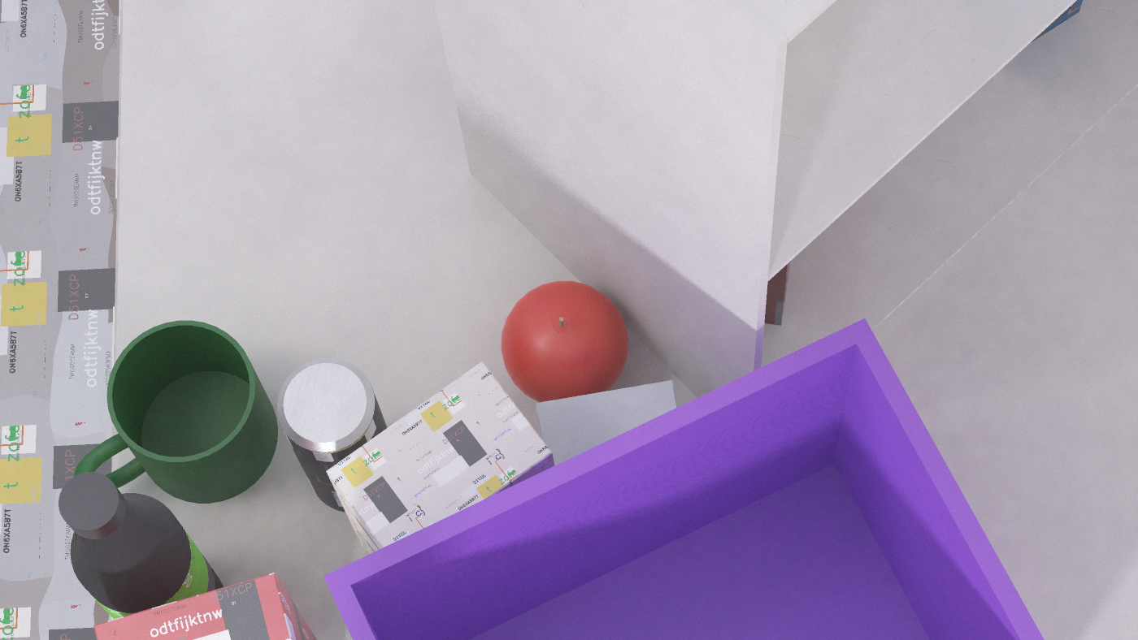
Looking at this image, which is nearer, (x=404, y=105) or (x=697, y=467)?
(x=697, y=467)

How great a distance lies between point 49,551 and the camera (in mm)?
2195

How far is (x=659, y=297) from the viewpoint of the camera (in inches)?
56.79

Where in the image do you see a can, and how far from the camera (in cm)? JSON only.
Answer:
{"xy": [327, 418], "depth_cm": 140.6}

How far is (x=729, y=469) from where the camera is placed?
4.667 ft

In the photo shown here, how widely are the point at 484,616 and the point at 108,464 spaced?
82.8cm

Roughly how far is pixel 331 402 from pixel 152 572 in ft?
0.436

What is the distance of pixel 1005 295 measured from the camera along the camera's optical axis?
1554 mm

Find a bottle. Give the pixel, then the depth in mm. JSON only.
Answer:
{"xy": [130, 547], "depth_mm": 1339}

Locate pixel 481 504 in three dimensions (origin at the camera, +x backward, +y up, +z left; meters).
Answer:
(-1.297, -0.092, 0.043)

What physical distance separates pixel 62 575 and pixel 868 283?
0.903 metres

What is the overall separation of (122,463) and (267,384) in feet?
0.316

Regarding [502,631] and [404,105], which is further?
[404,105]

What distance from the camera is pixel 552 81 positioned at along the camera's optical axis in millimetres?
1303

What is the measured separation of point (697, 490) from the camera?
1433 mm

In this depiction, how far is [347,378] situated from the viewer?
1.413m

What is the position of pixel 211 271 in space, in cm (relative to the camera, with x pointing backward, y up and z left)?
(-158.1, 2.9, 21.5)

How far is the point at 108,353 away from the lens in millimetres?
2251

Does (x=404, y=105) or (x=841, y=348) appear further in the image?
(x=404, y=105)
